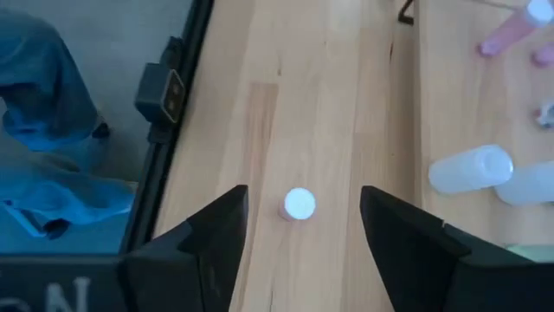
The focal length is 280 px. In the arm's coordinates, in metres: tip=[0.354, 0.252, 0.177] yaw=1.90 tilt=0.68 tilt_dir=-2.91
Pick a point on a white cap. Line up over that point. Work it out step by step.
White cap: pixel (299, 207)
Where the gripper would land: (271, 232)
Gap right in the image ≈ 0.020 m
Gap up in the image ≈ 0.018 m
Image right, in the arm's axes = (cos(yaw), sin(yaw)) = (cos(1.90), sin(1.90)) = (-0.323, 0.946)
Image up, in the arm's axes = (-sin(yaw), cos(yaw)) = (-0.946, -0.323)
Move = gap right × image right + gap up × image up = 0.020 × (-0.323, 0.946) + 0.018 × (-0.946, -0.323) = (-0.023, 0.013) m
New position = tip + move = (0.354, 0.252) + (-0.023, 0.013) = (0.331, 0.265) m
Distance to move = √((-0.023)² + 0.013²) = 0.026 m
Lined up before the move (within 0.02 m)? 0.026 ≥ 0.02, so no
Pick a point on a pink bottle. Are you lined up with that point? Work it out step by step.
Pink bottle: pixel (533, 16)
Where the gripper would land: (271, 232)
Gap right in the image ≈ 0.242 m
Gap up in the image ≈ 0.195 m
Image right, in the arm's axes = (cos(yaw), sin(yaw)) = (cos(1.90), sin(1.90)) = (-0.323, 0.946)
Image up, in the arm's axes = (-sin(yaw), cos(yaw)) = (-0.946, -0.323)
Move = gap right × image right + gap up × image up = 0.242 × (-0.323, 0.946) + 0.195 × (-0.946, -0.323) = (-0.263, 0.166) m
New position = tip + move = (0.354, 0.252) + (-0.263, 0.166) = (0.091, 0.418) m
Distance to move = √((-0.263)² + 0.166²) = 0.311 m
Lined up (within 0.02 m)? 0.311 ≥ 0.02, so no
